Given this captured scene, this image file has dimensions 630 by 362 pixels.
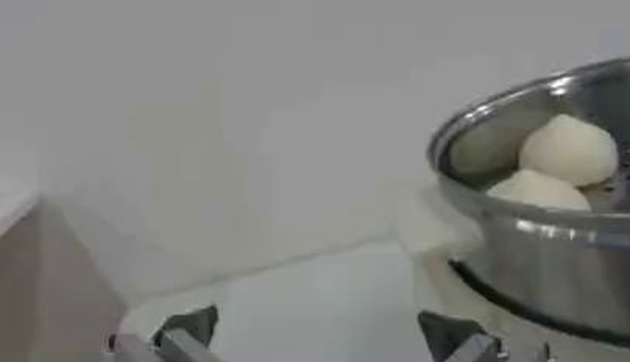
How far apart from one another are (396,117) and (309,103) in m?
0.12

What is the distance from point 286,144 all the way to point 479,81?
0.27 m

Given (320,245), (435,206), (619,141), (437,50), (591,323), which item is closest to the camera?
(591,323)

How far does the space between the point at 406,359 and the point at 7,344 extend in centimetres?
67.6

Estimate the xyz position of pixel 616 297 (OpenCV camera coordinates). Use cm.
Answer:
(14.2, 5.5, 24.6)

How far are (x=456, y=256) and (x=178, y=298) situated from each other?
1.776 ft

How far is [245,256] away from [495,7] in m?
0.47

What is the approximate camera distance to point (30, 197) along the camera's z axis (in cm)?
71.4

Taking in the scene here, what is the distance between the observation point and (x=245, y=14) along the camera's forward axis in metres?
0.65

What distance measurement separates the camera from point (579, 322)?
267 millimetres

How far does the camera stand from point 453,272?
35.6cm

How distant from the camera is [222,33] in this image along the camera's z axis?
2.153 feet

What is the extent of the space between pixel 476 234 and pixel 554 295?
0.05 m

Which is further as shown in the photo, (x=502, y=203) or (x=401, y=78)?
(x=401, y=78)

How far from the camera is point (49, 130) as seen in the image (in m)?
0.70

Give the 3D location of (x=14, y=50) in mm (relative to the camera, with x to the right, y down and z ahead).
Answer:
(-398, -172, 665)

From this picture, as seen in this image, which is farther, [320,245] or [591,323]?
[320,245]

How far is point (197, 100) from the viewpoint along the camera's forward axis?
0.68 meters

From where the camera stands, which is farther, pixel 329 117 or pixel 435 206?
pixel 329 117

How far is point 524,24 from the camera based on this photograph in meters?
0.65

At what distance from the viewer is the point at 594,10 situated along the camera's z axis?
2.131ft

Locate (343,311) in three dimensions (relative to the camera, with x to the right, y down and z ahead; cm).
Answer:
(3.4, 15.4, 60.8)

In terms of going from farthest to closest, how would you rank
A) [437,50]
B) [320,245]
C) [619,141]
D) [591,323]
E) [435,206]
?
[320,245], [437,50], [619,141], [435,206], [591,323]
